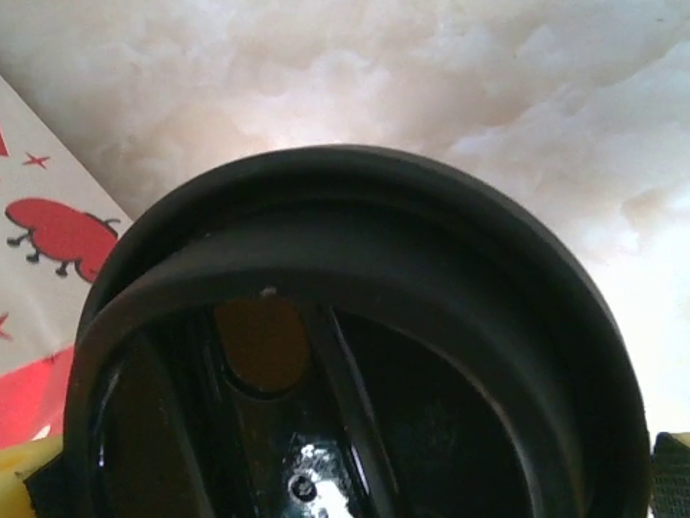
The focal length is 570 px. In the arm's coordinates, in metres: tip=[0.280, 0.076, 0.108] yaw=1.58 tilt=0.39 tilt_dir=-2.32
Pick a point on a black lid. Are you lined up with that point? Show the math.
Black lid: at (347, 388)
Going straight down, the gripper lands at: (378, 461)
Offset right in the picture ≈ -0.001 m
Offset up in the picture ≈ 0.019 m
Picture right, in the arm's axes = (cos(yaw), sin(yaw)) = (cos(1.58), sin(1.58)) = (-0.009, 1.000)
Picture up, in the arm's axes = (-sin(yaw), cos(yaw)) = (-1.000, -0.009)
Move = offset right × picture right + offset up × picture up = -0.001 × (-0.009, 1.000) + 0.019 × (-1.000, -0.009) = (-0.019, -0.001) m
Target = tip + move = (0.280, 0.076) + (-0.019, -0.001) = (0.261, 0.075) m
Distance to move = √((-0.019)² + (-0.001)²) = 0.019 m
Lined up (within 0.02 m)? 0.019 < 0.02, so yes
